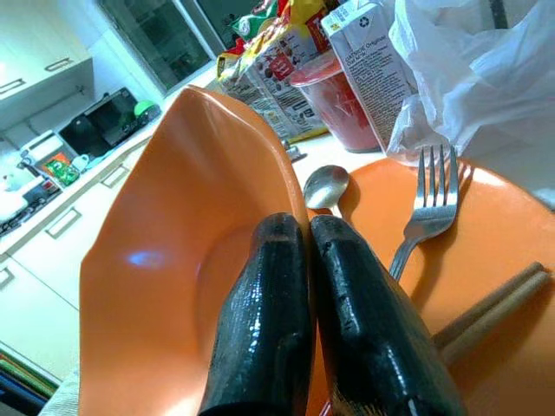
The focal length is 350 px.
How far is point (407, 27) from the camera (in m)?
0.157
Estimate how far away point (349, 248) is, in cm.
7.3
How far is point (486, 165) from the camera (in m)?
0.196
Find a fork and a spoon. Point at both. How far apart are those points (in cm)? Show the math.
Fork: pixel (434, 212), depth ≈ 19.2 cm
Spoon: pixel (326, 184), depth ≈ 27.4 cm
Difference in the image plane ≈ 5.3 cm
Depth difference = 27.4 - 19.2 = 8.2 cm
Total distance = sqrt(difference in the image plane^2 + depth difference^2) = sqrt(5.3^2 + 8.2^2) = 9.8 cm
